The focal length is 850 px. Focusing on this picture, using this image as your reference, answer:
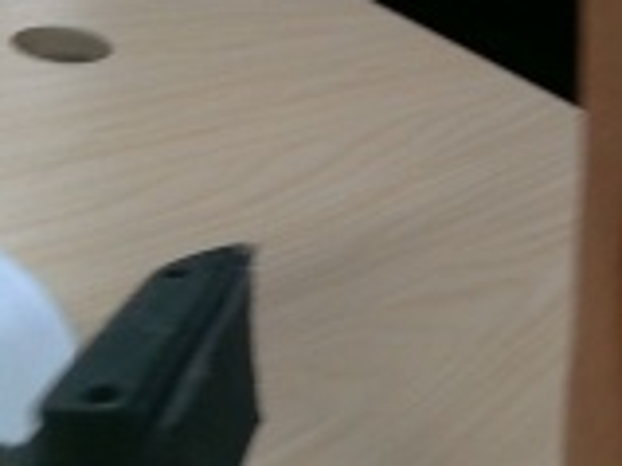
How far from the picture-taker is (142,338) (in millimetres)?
79

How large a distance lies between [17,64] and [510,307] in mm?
267

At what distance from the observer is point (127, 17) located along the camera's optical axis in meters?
0.510

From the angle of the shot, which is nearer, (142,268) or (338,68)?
(142,268)

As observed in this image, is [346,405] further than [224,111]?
No

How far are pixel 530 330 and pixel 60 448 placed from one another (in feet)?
0.880

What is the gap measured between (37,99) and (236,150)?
0.308ft

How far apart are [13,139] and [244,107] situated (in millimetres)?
113

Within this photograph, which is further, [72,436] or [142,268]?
[142,268]

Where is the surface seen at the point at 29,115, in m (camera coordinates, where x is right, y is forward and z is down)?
(-0.122, 0.391, -0.051)

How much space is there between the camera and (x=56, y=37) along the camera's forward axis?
0.470 m

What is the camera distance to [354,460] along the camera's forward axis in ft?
0.818

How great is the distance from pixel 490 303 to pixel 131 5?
0.313m

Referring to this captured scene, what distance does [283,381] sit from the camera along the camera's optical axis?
27.3 centimetres

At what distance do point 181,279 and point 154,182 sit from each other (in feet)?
0.900

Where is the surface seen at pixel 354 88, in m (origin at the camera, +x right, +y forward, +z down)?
(0.026, 0.480, -0.081)

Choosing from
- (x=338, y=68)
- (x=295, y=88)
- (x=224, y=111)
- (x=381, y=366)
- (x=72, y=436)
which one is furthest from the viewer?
(x=338, y=68)

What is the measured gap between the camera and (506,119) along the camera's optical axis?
0.483 m

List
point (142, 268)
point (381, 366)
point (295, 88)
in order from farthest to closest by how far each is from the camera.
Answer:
point (295, 88)
point (142, 268)
point (381, 366)

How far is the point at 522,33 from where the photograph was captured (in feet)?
4.282

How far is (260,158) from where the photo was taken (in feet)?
1.294

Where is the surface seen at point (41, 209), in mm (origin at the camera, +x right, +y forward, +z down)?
(-100, 332, -9)

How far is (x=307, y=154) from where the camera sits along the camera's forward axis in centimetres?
40.4
